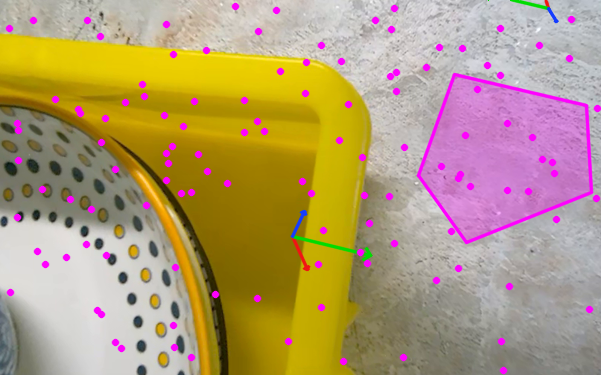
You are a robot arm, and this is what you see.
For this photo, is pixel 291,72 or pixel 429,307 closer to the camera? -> Pixel 291,72 is in front.
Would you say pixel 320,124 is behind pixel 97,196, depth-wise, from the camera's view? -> no
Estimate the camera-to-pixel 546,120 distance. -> About 208 millimeters from the camera.
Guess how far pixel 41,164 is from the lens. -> 226 millimeters, roughly.
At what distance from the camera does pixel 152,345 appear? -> That's 208 millimeters.
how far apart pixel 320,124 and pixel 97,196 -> They're about 124 millimeters apart.
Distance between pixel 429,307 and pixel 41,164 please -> Approximately 179 millimeters.
